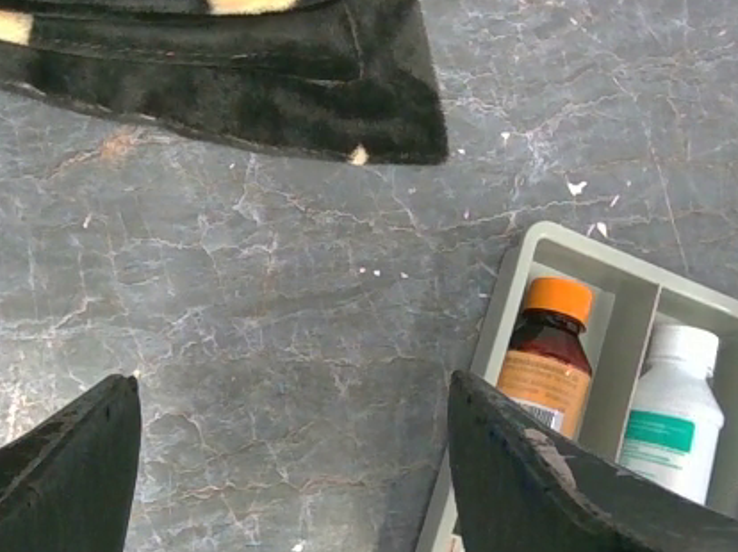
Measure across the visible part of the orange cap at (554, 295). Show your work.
Actual span ≈ 2.9 cm
Endpoints: (528, 289), (591, 304)
Span in pixels = √((591 − 528)² + (304 − 289)²) = 65 px
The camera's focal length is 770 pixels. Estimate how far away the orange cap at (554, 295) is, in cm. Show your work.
Distance = focal length × actual span ÷ span in pixels = 770 × 2.9 ÷ 65 = 34.4 cm
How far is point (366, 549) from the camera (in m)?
0.35
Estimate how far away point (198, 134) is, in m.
0.36
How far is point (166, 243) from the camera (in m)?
0.35
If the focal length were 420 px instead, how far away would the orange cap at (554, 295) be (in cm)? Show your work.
Distance = focal length × actual span ÷ span in pixels = 420 × 2.9 ÷ 65 = 18.7 cm
